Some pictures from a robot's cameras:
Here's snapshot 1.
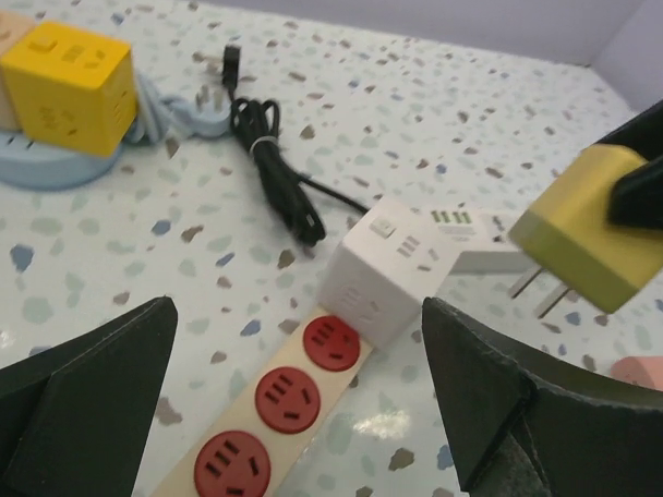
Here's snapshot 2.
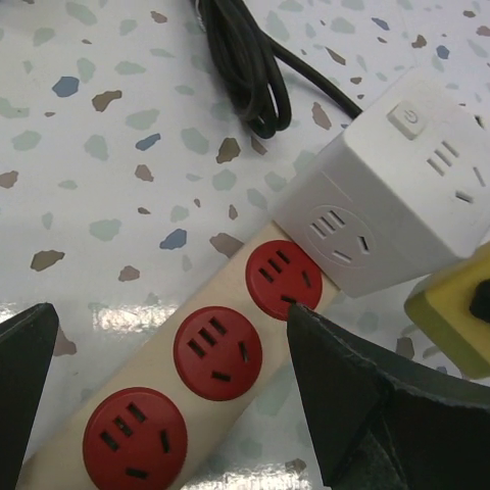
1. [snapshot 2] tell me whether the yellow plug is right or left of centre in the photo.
right
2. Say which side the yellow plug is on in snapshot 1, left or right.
right
